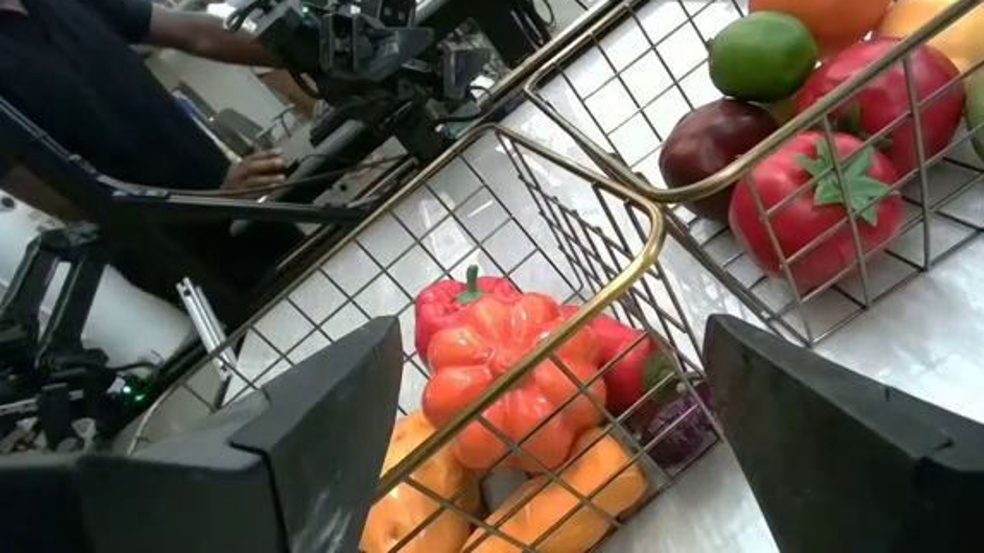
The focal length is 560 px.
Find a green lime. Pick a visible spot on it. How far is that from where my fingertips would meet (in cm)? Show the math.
Where the fingertips would meet: pixel (555, 344), depth: about 10.9 cm
Green lime: pixel (763, 52), depth: about 29.0 cm
Ahead = object depth - fingertip depth = 29.0 - 10.9 = 18.1 cm
Right of the fingertips: about 12.7 cm
Down from the fingertips: about -12.2 cm
Total distance = sqrt(ahead^2 + right^2 + down^2) = sqrt(18.1^2 + 12.7^2 + (-12.2)^2) = 25.3 cm
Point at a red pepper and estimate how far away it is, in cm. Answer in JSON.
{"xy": [435, 303], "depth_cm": 32.6}
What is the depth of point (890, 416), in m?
0.065
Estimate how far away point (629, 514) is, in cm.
24.7
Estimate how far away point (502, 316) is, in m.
0.262
